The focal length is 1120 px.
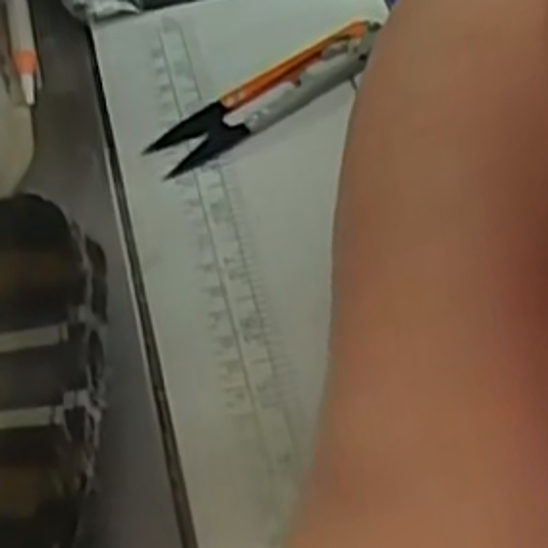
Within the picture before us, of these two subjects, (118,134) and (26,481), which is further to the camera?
(118,134)

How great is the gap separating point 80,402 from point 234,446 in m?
0.05

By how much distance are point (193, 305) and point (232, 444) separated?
5.3 cm

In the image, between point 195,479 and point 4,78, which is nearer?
point 195,479

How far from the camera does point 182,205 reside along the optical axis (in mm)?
390

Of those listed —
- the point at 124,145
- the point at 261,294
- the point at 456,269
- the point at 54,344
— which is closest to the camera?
the point at 456,269

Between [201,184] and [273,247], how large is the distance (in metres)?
0.04

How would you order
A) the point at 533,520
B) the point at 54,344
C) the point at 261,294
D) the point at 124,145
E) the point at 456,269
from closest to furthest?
the point at 533,520
the point at 456,269
the point at 54,344
the point at 261,294
the point at 124,145

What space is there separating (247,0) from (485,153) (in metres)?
0.17

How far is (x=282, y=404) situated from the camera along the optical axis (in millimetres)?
338

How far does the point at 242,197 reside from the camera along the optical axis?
1.283ft

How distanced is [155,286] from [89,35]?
0.385ft

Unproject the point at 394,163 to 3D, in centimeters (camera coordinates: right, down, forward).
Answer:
(3.5, -3.2, 32.6)

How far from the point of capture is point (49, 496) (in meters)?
0.29

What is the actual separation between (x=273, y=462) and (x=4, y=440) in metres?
0.08

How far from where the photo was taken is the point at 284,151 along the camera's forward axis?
15.88 inches

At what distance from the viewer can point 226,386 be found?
344 mm

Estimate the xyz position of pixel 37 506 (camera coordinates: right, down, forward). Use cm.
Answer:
(-6.2, 6.1, 29.2)

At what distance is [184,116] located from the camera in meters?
0.41

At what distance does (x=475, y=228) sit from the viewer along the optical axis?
302 millimetres

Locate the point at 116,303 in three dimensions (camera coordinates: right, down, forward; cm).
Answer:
(-4.8, 0.9, 33.9)

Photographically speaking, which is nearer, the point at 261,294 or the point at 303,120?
the point at 261,294

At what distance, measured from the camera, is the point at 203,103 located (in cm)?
41.3
